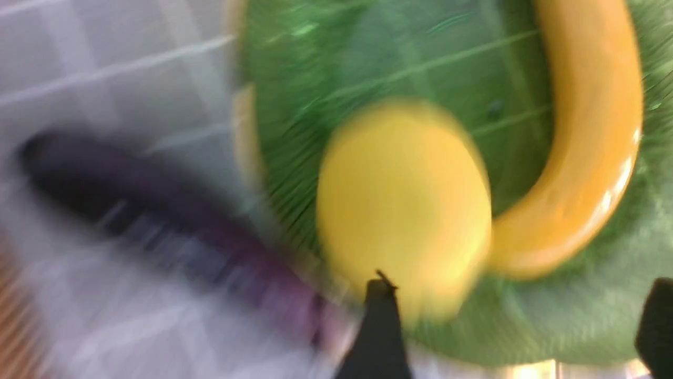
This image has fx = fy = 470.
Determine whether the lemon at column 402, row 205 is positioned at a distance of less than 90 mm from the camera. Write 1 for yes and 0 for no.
0
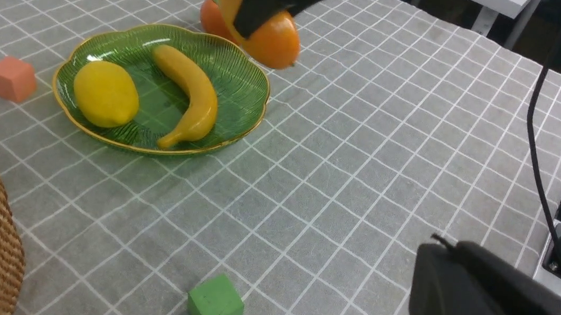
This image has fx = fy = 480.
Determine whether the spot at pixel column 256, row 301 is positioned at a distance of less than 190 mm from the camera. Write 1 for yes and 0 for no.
0
